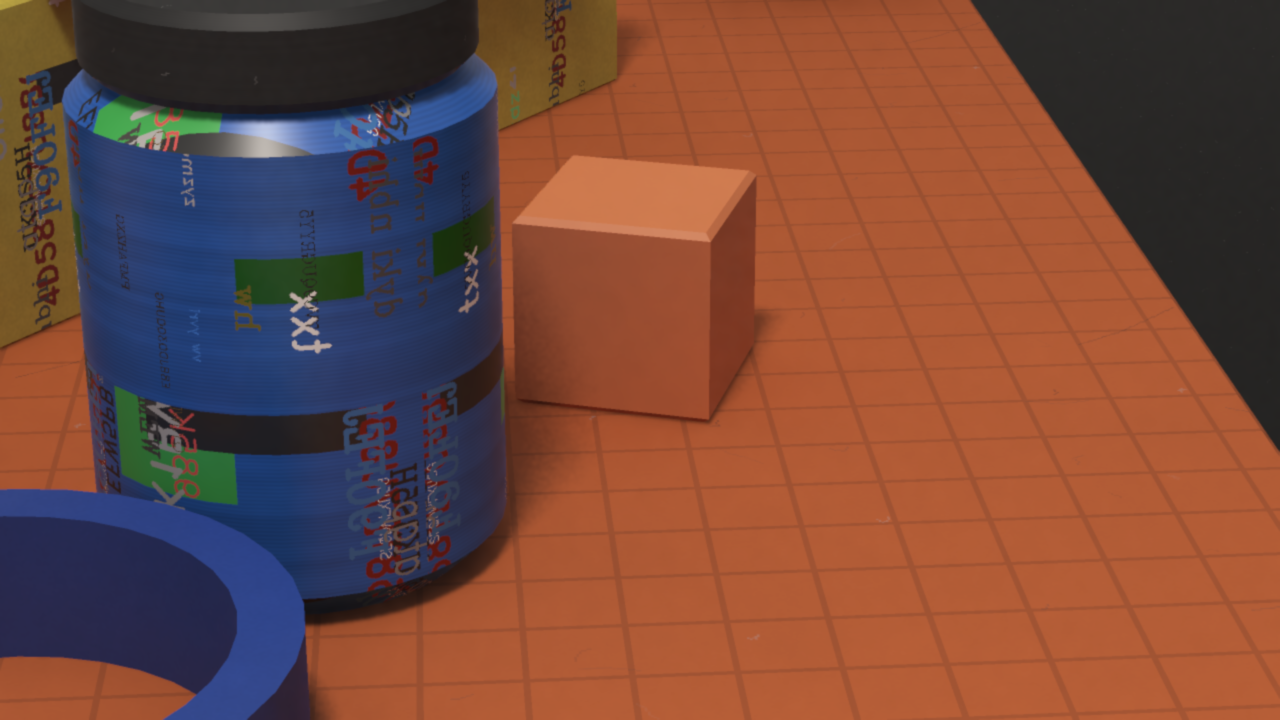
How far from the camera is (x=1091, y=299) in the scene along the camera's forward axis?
1.812 ft

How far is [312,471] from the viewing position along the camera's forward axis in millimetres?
414

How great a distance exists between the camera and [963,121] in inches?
25.88

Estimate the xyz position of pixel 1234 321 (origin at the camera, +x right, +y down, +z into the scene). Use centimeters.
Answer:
(47.7, -3.1, 219.3)

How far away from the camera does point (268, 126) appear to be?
1.299 ft

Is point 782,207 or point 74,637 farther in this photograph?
point 782,207

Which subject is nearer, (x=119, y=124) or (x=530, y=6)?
(x=119, y=124)

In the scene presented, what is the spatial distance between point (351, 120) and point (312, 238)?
0.060 ft

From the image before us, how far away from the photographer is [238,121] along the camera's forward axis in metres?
0.396

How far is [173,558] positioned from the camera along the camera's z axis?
15.79 inches

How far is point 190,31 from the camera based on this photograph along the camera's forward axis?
391 millimetres

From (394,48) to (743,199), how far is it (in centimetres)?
12.2

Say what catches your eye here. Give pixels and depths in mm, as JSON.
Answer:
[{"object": "block", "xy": [634, 287], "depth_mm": 490}]

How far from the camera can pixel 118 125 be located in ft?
1.320

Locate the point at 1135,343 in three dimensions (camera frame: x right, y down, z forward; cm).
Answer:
(9.6, -0.3, 53.1)

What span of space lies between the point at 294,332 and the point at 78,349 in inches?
5.37

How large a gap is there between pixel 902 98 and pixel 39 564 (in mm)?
319
